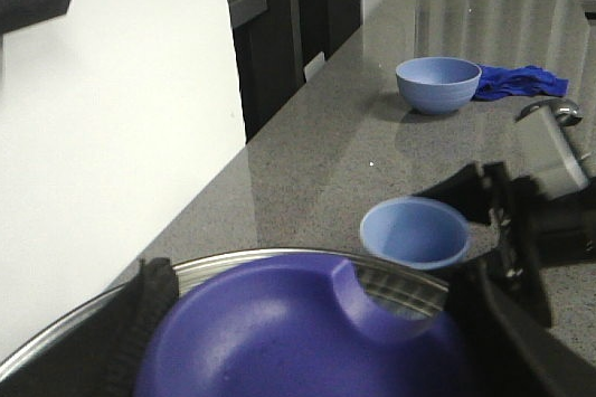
Horizontally speaking, does the blue cloth seen at <530, 81> need to move left or right to be in the middle of the image?
Answer:
left
In the robot's view, is the blue bowl seen at <453, 75> wider than 30cm? Reply YES or NO.
Answer:
NO
how far and which way, in camera directions (left/right, up/down, forward/back), is the blue bowl seen at <453, 75> from the blue cloth seen at <530, 81>? Measure in cm.
Answer:
left by 14.7 / up by 0.7 / back by 3.1
